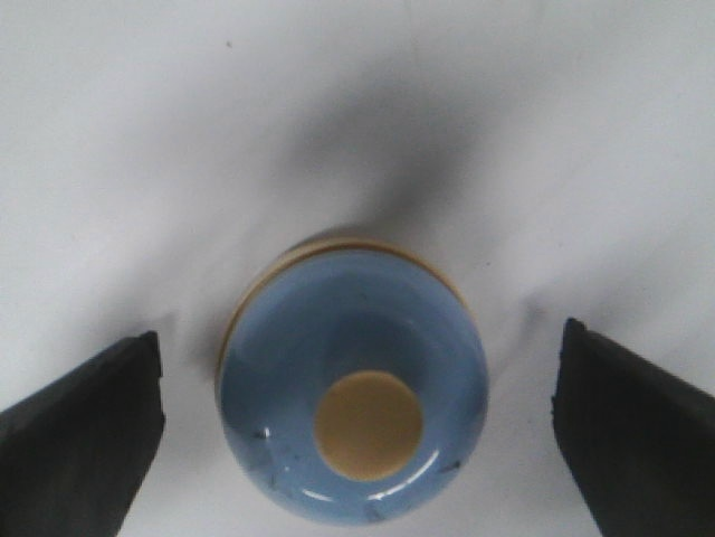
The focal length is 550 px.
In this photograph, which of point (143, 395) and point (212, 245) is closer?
point (143, 395)

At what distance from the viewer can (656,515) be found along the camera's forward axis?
2.99 inches

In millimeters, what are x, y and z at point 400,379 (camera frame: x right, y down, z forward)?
(8, 25, 102)

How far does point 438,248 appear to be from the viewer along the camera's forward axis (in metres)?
0.138

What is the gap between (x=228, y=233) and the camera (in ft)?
0.437

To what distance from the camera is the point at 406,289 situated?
112mm

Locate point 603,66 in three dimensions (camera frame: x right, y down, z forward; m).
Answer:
(0.062, -0.045, 0.139)

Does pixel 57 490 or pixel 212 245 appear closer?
pixel 57 490

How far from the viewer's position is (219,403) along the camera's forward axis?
117 mm

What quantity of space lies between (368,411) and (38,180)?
3.67 inches

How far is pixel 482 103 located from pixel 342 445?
88mm

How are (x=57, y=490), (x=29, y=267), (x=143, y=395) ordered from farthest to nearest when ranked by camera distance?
1. (x=29, y=267)
2. (x=143, y=395)
3. (x=57, y=490)

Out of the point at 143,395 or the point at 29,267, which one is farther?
the point at 29,267

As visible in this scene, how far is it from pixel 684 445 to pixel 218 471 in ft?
0.345

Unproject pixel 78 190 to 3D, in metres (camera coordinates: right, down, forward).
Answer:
(-0.065, -0.012, 0.129)

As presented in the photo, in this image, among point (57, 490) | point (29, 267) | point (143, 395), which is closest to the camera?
point (57, 490)

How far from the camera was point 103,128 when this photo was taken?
5.07 inches

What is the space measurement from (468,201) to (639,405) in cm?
6.8

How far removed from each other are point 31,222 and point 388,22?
96 mm

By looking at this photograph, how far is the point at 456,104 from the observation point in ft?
0.447

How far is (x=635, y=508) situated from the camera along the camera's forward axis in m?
0.080

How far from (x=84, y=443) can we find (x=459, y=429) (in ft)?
0.209

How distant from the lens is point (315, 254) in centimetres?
13.0
